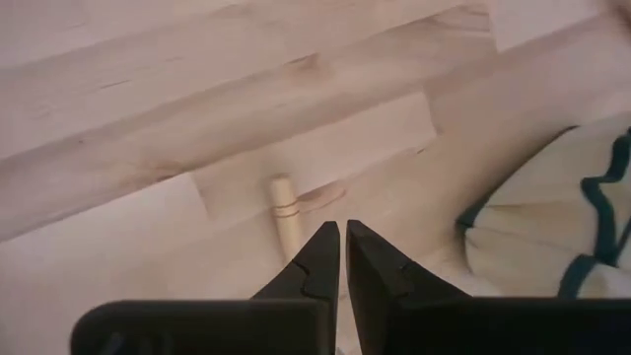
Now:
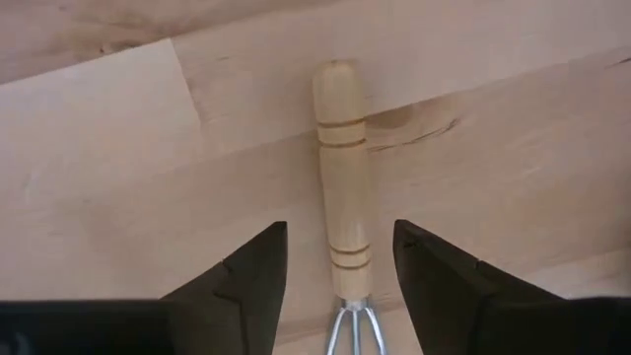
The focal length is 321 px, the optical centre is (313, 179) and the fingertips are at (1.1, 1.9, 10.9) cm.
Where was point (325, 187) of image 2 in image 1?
[281, 238]
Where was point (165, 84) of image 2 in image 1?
[187, 197]
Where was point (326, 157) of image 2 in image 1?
[281, 222]
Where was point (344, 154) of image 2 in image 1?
[290, 220]
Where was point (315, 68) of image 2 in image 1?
[268, 178]
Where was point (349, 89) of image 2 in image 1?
[288, 188]
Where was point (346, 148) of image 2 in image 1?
[290, 216]
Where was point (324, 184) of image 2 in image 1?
[280, 236]
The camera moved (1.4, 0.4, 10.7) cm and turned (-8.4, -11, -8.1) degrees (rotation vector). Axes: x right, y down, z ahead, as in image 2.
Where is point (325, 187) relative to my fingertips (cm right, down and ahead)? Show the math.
In image 1: (281, 238)
Lens distortion: small, but the parallax is too slight for a reliable depth
Depth by eye ≈ 12.4 cm
Right of the camera = (x - centre x) × depth / focal length = (325 - 313) × 12.4 / 321 = 0.5 cm
Down from the camera = (y - centre y) × depth / focal length = (187 - 179) × 12.4 / 321 = 0.3 cm
Offset = (right, down, depth) - fingertips = (0.5, 0.3, 12.4) - (1.1, 1.9, 10.9) = (-0.6, -1.6, 1.5) cm
Between the fingers? no
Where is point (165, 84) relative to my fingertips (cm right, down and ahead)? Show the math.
In image 1: (187, 197)
Lens distortion: small
With the camera's turn undone = (187, 197) rotated by (8.4, 11, 8.1) degrees = (255, 137)
Shift in x = 255 - 165 = 90 px
Pixels from centre = 255 - 313 = -58 px
Depth = (focal length × move right - pixels from centre × move ahead) / shift = (321 × 1.4 - (-58) × 10.7) / 90 = (449.4 - (-620.6)) / 90 = 1070 / 90 = 11.9 cm
Right of the camera = (x - centre x) × depth / focal length = (165 - 313) × 11.9 / 321 = -5.5 cm
Down from the camera = (y - centre y) × depth / focal length = (84 - 179) × 11.9 / 321 = -3.5 cm
Offset = (right, down, depth) - fingertips = (-5.5, -3.5, 11.9) - (1.1, 1.9, 10.9) = (-6.6, -5.4, 1.0) cm
Between the fingers? no
